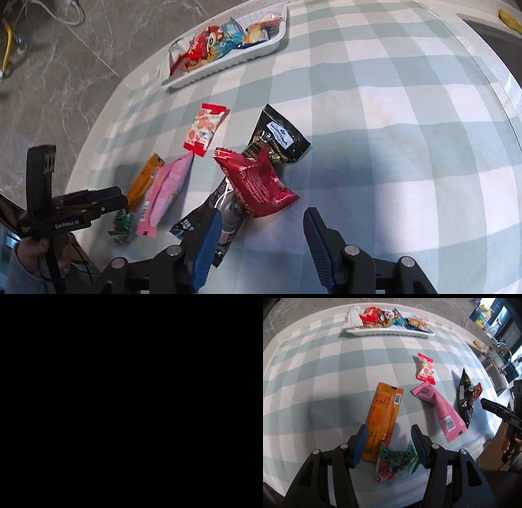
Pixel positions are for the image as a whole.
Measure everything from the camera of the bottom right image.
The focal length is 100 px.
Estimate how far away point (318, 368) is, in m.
0.168
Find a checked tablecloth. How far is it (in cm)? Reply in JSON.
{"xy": [311, 370], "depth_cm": 16.2}
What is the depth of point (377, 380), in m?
0.181
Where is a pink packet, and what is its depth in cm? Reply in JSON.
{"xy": [439, 409], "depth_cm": 14.8}
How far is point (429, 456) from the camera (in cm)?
6.7
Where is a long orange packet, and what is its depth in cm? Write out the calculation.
Location: (383, 414)
Edge pixels: (366, 419), (394, 426)
Span in pixels = sqrt((394 - 366)**2 + (426 - 419)**2) = 29 px
Physical span ~ 4.4 cm
Depth = focal length * physical span / span in pixels = 100 * 4.4 / 29 = 15.2 cm
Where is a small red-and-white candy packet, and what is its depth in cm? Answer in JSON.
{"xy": [425, 370], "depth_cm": 19.7}
